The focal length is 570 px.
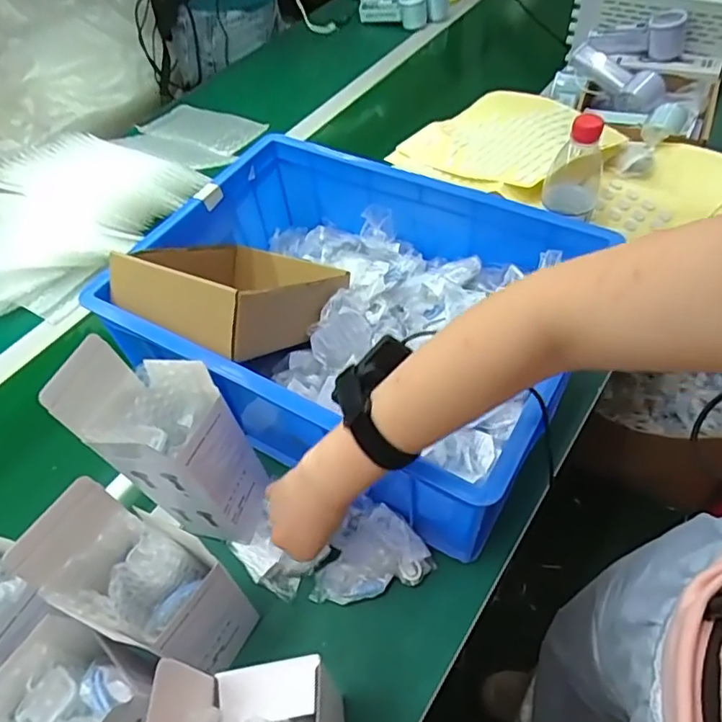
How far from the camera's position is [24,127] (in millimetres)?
1226

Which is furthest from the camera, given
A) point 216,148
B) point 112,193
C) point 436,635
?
point 216,148

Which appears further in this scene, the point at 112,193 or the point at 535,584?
the point at 535,584

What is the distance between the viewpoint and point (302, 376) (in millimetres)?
615

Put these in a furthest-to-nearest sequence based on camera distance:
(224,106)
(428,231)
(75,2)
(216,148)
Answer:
(224,106)
(75,2)
(216,148)
(428,231)

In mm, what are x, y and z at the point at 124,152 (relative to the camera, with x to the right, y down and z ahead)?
(-361, -318, 864)

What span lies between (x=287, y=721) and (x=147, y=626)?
12.1 cm

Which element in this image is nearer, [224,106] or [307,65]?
[307,65]

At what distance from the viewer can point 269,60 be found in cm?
134.8

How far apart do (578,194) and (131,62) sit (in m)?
1.10

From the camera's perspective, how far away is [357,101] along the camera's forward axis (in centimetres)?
148.5

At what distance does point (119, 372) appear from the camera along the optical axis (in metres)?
0.48

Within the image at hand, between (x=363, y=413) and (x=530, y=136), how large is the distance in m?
0.57

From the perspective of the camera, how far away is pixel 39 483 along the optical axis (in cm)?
90.1

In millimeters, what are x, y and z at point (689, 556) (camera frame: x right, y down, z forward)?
(257, 153, 444)

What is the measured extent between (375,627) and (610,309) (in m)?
0.39

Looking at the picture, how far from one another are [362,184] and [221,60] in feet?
2.56

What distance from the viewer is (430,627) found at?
21.19 inches

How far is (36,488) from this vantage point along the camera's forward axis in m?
0.90

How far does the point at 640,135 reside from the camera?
0.83m

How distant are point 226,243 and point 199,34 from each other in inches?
28.97

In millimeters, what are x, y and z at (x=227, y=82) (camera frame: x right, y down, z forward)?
(-341, -710, 1443)

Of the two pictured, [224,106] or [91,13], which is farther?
[224,106]
